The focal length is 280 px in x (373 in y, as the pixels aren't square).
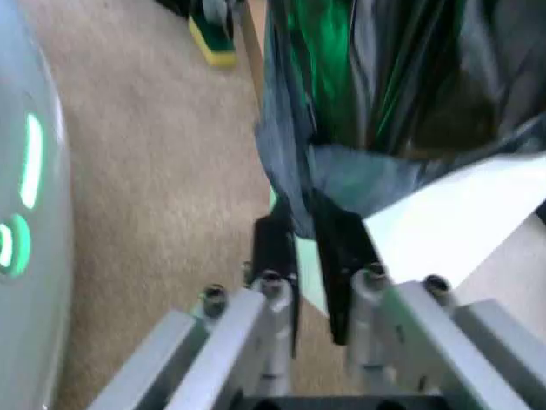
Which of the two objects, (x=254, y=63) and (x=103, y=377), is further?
(x=254, y=63)

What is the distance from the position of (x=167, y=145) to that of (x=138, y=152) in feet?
0.15

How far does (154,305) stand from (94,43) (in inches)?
15.26

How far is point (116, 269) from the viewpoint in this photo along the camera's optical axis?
1.165ft

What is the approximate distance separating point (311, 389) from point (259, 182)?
0.882 ft

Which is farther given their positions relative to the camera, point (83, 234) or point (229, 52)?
point (229, 52)

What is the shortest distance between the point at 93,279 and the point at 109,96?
0.812 ft

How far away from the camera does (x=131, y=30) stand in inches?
21.71

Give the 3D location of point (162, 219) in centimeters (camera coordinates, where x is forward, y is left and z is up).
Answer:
(40.9, 16.1, -1.6)

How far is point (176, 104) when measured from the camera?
0.52 meters

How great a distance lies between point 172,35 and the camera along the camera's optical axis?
0.59 metres

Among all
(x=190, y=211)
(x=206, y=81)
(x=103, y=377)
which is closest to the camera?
(x=103, y=377)

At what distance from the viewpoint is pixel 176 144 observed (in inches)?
18.91

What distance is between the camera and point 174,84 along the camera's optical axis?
1.761 ft

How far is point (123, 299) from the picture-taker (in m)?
0.34

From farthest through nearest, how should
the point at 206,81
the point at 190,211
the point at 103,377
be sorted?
the point at 206,81 > the point at 190,211 > the point at 103,377

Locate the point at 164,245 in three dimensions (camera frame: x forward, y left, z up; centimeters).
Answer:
(39.4, 15.2, -4.2)

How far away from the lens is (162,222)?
408 millimetres

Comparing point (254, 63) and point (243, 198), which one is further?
point (254, 63)

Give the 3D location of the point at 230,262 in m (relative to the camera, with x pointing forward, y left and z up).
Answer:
(0.424, 0.063, -0.064)

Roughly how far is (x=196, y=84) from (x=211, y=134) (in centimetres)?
9.6

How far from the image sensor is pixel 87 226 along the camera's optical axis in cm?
36.5

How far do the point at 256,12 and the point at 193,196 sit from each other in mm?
382
